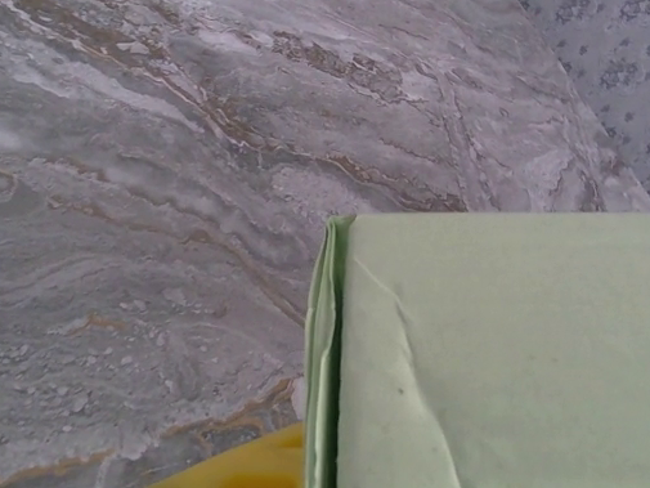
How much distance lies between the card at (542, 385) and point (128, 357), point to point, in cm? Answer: My estimate is 18.1 centimetres.
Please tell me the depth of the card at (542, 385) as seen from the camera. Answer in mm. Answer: About 52 millimetres from the camera.
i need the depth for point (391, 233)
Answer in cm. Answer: It's about 6.3 centimetres away.
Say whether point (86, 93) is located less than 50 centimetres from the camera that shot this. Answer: Yes
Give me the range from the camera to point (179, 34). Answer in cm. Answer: It's about 29.9 centimetres away.
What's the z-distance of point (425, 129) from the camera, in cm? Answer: That's 39.9 centimetres.
